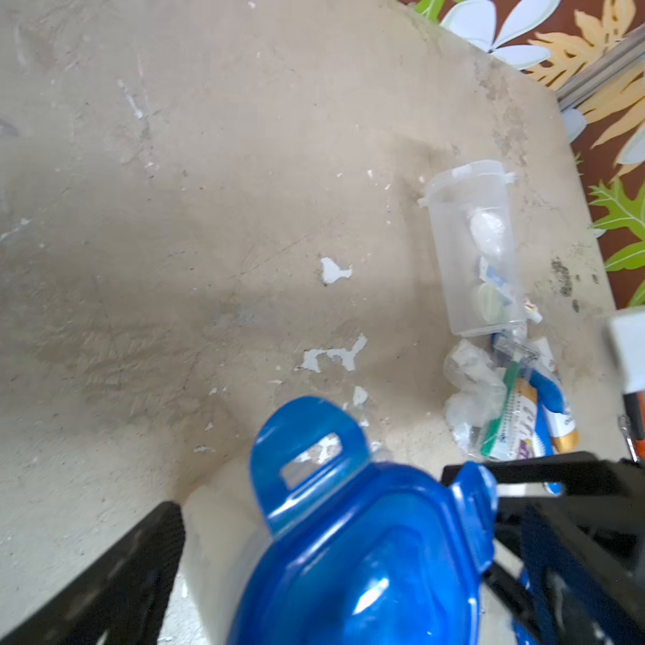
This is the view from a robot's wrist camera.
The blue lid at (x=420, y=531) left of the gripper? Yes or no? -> no
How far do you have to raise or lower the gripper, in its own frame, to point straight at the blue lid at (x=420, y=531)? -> down by 21 mm
